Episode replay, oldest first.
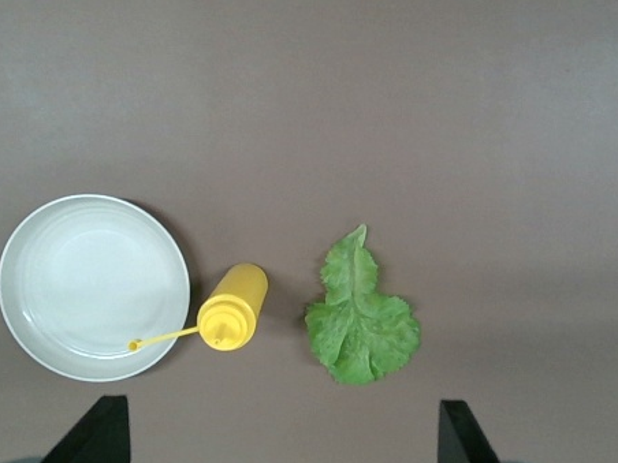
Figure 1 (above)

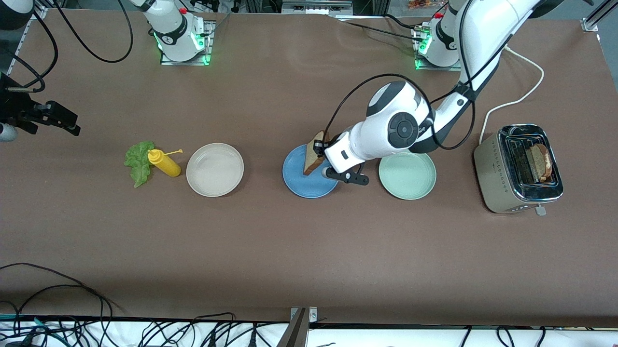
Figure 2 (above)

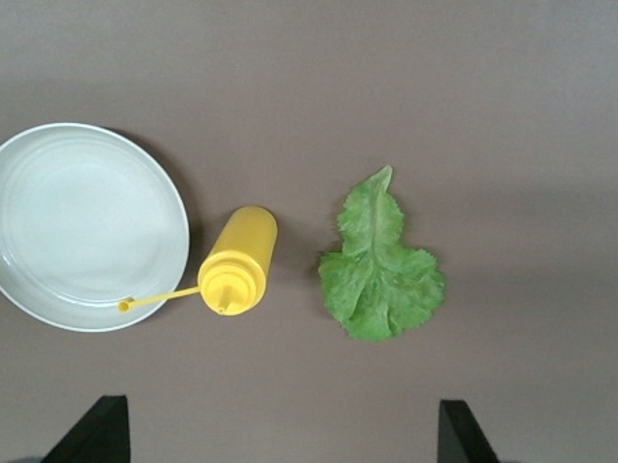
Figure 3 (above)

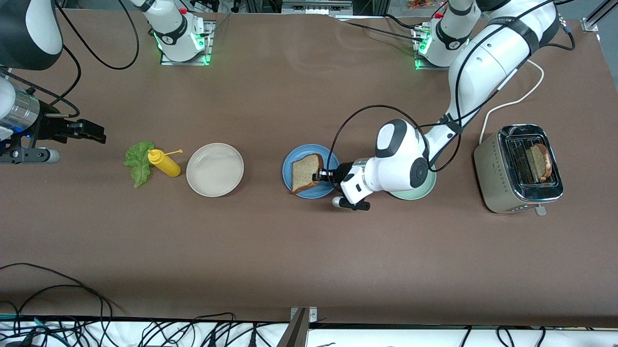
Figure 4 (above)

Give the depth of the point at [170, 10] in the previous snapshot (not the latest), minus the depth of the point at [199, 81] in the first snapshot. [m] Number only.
-0.094
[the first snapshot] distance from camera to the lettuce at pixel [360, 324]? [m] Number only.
0.561
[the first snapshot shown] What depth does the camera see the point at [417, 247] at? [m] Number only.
0.567
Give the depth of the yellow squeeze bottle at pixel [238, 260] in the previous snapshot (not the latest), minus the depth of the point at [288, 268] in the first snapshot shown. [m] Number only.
-0.198
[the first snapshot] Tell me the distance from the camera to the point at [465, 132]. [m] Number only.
0.550
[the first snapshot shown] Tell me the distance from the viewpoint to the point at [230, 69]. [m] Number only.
0.546
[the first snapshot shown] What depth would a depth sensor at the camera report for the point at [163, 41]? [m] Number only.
0.544
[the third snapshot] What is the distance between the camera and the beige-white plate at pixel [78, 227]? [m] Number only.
0.506
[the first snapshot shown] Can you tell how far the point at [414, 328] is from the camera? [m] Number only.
0.567
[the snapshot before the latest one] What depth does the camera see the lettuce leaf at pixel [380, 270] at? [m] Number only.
0.501
